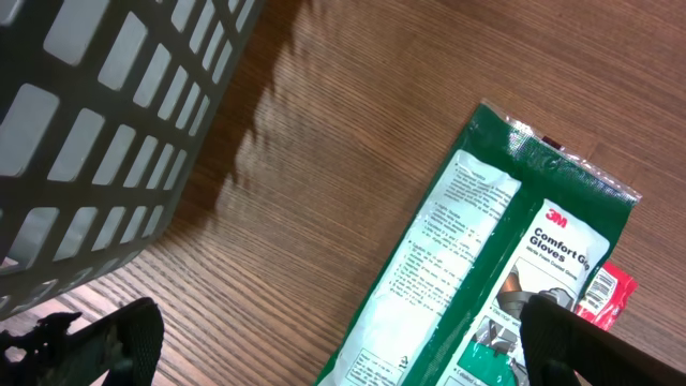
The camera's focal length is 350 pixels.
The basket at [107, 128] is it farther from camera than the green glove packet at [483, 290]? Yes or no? no
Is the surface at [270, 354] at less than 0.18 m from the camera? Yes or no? no
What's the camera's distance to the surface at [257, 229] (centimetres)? about 26.1 cm
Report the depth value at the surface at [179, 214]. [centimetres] about 26.1 cm
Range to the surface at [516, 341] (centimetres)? about 23.6 cm
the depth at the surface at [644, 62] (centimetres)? about 27.1 cm
